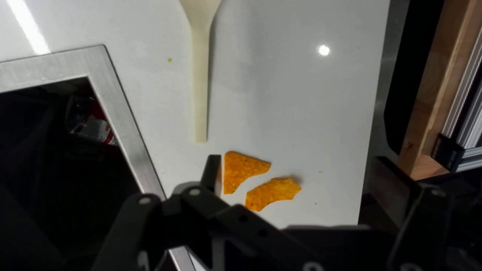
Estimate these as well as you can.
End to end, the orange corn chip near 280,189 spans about five centimetres.
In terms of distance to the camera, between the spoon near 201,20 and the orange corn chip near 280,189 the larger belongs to the orange corn chip.
